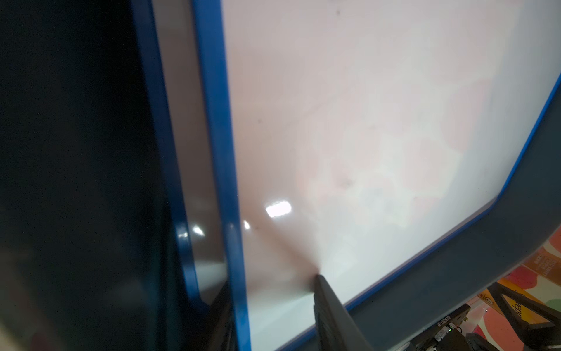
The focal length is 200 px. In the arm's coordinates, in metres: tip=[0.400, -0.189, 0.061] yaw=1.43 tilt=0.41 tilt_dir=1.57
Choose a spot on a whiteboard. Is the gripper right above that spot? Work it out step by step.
Whiteboard: at (364, 121)
Going straight down, the gripper lands at: (277, 283)
Error right in the image ~ 0.023 m
Error up in the image ~ 0.073 m
Image right, in the arm's axes = (cos(yaw), sin(yaw)) = (cos(1.43), sin(1.43)) = (0.140, 0.990)
Image up, in the arm's axes = (-sin(yaw), cos(yaw)) = (-0.990, 0.140)
Move = error right * image right + error up * image up = 0.023 * (0.140, 0.990) + 0.073 * (-0.990, 0.140) = (-0.069, 0.033) m
Goal = tip + move = (0.400, -0.189) + (-0.069, 0.033) = (0.331, -0.156) m
Length of the move = sqrt((-0.069)**2 + 0.033**2) = 0.076 m
Lined up (within 0.02 m)? 0.076 >= 0.02, so no
